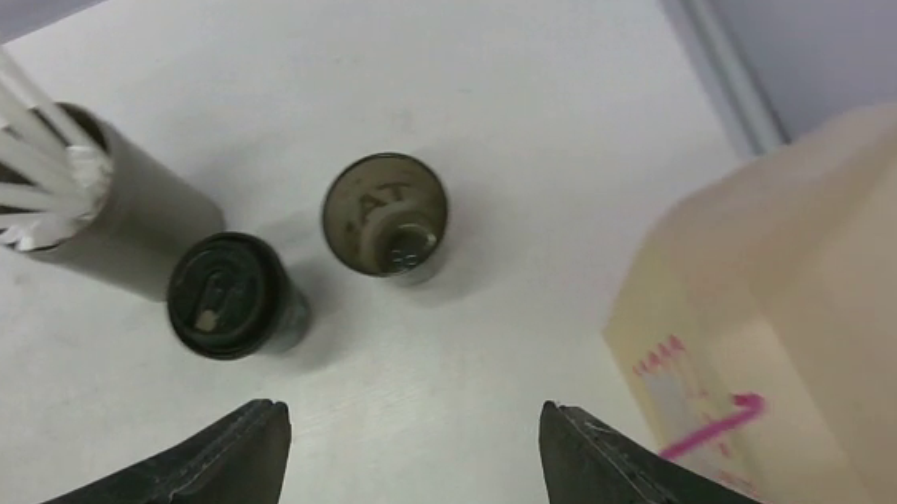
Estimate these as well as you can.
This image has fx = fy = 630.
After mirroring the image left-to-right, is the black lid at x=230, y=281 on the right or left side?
right
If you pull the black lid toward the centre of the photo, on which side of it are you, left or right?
right
